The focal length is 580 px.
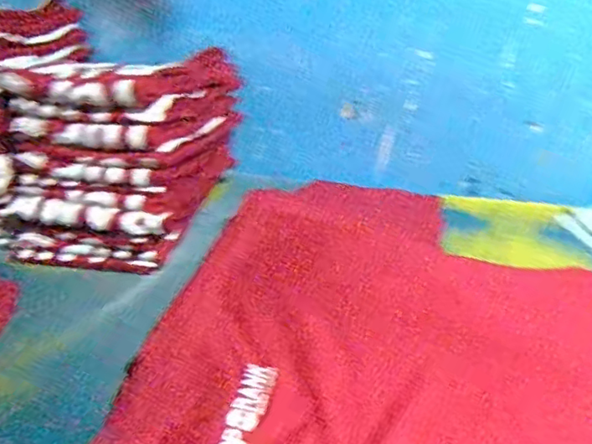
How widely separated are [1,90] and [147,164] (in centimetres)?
20.4

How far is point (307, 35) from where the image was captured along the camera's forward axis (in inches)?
33.56

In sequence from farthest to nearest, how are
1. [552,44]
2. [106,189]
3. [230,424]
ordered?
[552,44]
[106,189]
[230,424]

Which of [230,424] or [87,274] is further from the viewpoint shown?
[87,274]

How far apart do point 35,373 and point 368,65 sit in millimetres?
628

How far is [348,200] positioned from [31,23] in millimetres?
507

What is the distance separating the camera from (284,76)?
875 millimetres

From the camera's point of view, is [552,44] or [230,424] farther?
[552,44]

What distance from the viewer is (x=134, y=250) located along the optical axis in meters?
0.800

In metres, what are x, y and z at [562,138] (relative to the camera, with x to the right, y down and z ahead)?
(0.409, -0.128, 0.889)

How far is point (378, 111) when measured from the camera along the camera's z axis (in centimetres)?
92.2

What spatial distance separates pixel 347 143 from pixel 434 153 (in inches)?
5.62

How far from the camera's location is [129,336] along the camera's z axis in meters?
0.835

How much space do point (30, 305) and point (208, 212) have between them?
0.881 feet

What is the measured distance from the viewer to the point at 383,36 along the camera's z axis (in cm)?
86.8

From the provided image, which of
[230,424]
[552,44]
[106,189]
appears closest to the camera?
[230,424]

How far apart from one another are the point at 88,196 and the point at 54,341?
0.629ft

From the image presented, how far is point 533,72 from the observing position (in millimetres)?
865

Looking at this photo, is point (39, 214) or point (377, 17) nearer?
point (39, 214)

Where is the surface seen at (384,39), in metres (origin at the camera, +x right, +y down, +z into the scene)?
(0.132, -0.269, 0.870)

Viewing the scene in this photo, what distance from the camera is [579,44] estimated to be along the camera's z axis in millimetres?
831

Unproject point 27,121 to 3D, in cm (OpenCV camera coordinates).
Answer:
(-32.8, -12.3, 72.9)

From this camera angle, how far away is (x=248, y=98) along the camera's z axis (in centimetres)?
86.4
